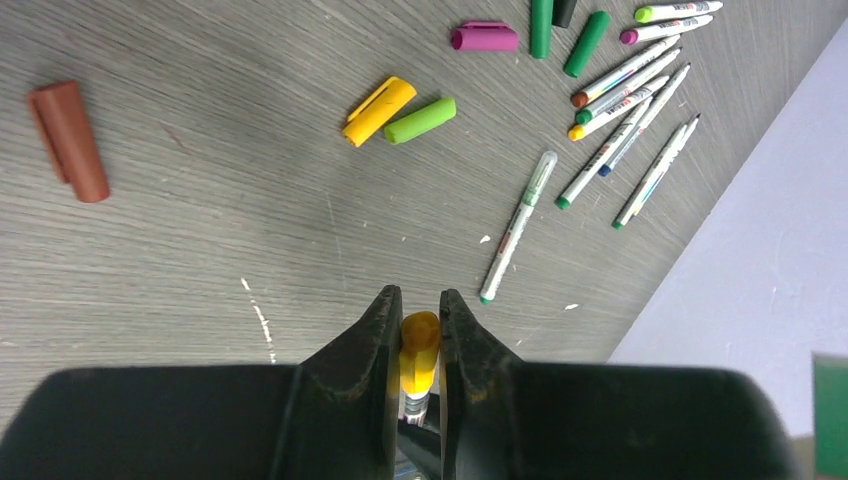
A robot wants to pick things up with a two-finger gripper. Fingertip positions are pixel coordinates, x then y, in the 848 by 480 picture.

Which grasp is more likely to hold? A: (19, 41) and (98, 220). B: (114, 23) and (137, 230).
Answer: A

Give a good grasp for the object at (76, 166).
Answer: [[45, 15], [97, 236]]

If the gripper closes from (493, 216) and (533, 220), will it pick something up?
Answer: Yes

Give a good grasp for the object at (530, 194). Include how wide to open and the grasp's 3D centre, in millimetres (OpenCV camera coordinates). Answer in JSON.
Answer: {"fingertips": [[491, 228], [525, 232]], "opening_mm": 47, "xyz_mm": [69, -10, 348]}

